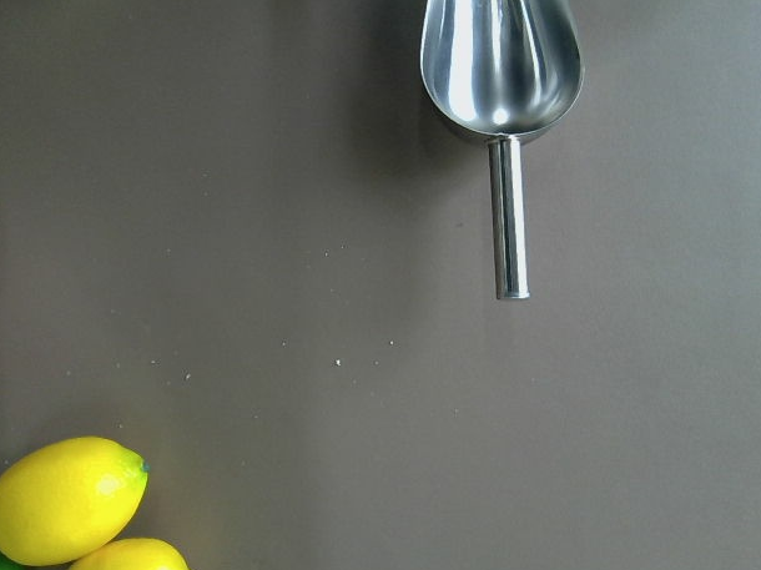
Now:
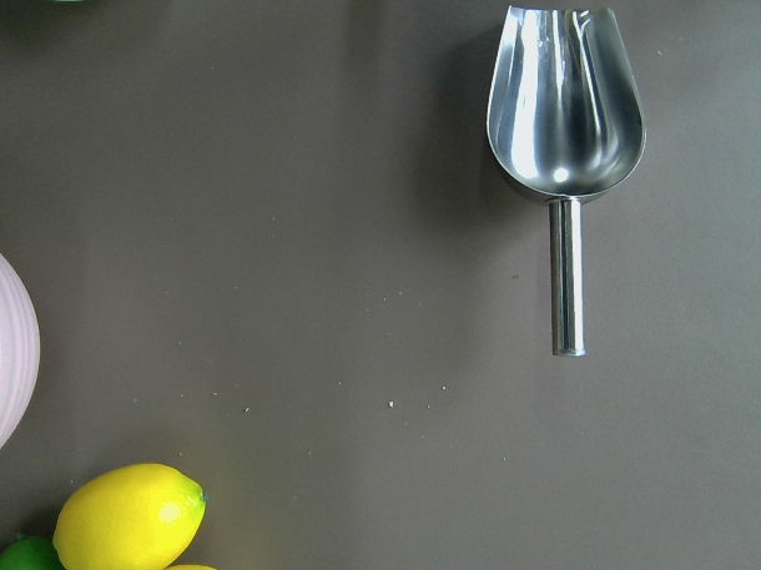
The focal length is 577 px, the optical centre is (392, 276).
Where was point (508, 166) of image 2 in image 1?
[445, 108]
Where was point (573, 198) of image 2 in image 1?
[512, 137]
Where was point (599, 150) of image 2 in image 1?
[538, 88]
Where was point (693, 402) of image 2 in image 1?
[641, 342]
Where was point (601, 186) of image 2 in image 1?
[542, 124]
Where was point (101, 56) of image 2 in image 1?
[9, 9]
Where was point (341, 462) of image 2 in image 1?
[289, 424]
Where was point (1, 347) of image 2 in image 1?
out of view
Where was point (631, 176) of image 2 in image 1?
[571, 112]
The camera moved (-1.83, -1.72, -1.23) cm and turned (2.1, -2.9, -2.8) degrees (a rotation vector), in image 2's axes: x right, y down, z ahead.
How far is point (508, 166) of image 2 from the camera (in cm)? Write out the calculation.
In image 1: (445, 108)
Lens distortion: small
Corrected for the turn = (445, 108) rotated by (-2.1, 2.9, 2.8) degrees = (482, 133)
Disparity in y = 133 − 166 = -33 px
Pixels from centre = 133 − 276 = -143 px
Depth = (focal length × move down − pixels from centre × move ahead) ÷ disparity = (577 × (-1.72) − (-143) × (-1.23)) ÷ (-33) = (-992.44 − 175.89) ÷ (-33) = -1168.33 ÷ (-33) = 35.4 cm
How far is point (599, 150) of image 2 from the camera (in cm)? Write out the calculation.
In image 1: (538, 88)
Lens distortion: small
Corrected for the turn = (538, 88) rotated by (-2.1, 2.9, 2.8) degrees = (576, 117)
Disparity in y = 117 − 150 = -33 px
Pixels from centre = 117 − 276 = -159 px
Depth = (focal length × move down − pixels from centre × move ahead) ÷ disparity = (577 × (-1.72) − (-159) × (-1.23)) ÷ (-33) = (-992.44 − 195.57) ÷ (-33) = -1188.01 ÷ (-33) = 36.0 cm
